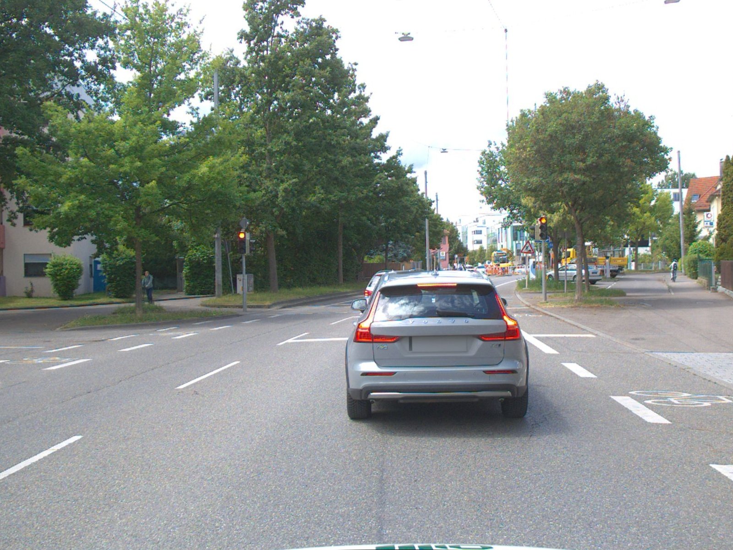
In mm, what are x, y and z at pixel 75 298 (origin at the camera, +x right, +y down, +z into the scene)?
(-15612, 1198, 40343)

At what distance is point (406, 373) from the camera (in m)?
6.83

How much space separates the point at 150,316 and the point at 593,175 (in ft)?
52.4

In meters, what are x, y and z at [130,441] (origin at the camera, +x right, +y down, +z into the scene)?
(-2.25, 1.51, 7.16)

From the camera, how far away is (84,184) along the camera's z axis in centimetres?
2426

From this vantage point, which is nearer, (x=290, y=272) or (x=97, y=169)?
(x=97, y=169)

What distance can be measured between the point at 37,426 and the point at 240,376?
365cm

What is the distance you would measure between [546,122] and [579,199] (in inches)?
113

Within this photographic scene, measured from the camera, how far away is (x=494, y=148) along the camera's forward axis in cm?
4216

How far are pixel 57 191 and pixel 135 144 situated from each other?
391 centimetres

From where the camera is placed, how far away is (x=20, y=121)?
2664 cm

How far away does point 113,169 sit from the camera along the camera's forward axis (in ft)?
77.4

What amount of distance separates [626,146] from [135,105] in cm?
1601

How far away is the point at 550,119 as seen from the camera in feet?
82.5

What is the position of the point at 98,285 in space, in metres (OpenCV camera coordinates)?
(-16.12, 0.62, 45.16)

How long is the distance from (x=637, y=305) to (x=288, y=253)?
29.3m

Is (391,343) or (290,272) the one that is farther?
(290,272)

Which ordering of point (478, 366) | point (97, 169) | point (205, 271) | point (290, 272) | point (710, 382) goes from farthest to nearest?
point (290, 272) > point (205, 271) > point (97, 169) > point (710, 382) > point (478, 366)

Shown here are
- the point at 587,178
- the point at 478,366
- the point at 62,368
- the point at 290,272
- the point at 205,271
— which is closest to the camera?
the point at 478,366

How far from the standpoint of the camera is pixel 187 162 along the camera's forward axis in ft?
92.4

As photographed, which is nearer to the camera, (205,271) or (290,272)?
(205,271)

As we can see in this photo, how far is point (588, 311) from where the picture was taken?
23.2 metres

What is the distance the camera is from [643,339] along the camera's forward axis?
14.9 metres
